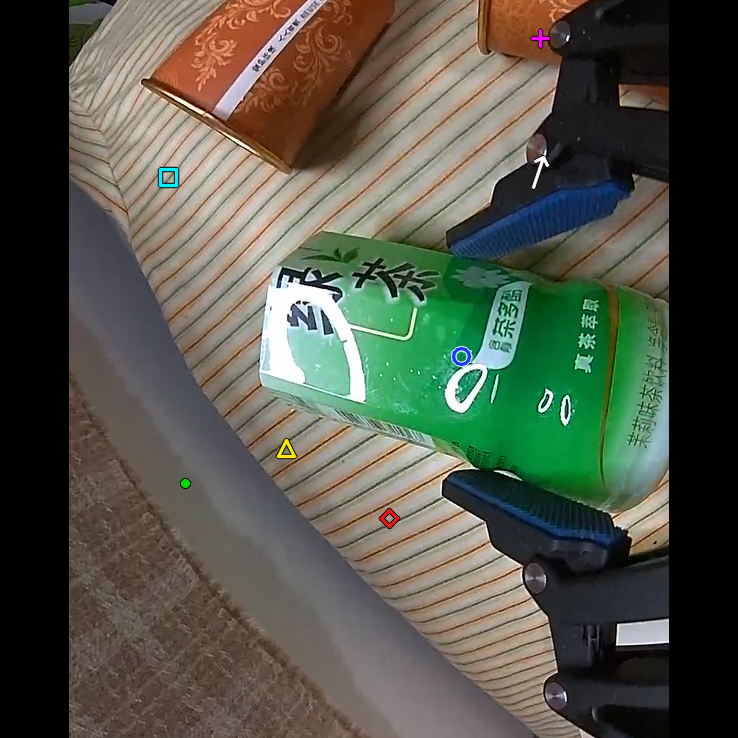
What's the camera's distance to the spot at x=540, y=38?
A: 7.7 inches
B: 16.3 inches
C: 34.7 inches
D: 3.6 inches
D: 3.6 inches
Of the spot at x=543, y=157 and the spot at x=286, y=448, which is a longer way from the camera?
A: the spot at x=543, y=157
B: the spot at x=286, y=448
B: the spot at x=286, y=448
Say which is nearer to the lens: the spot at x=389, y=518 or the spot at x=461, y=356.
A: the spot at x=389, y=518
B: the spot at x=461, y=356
B: the spot at x=461, y=356
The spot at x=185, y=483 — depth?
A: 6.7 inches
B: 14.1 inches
A: 6.7 inches
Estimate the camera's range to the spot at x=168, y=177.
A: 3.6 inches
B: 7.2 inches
B: 7.2 inches
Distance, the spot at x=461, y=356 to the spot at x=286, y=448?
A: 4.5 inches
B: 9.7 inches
A: 4.5 inches
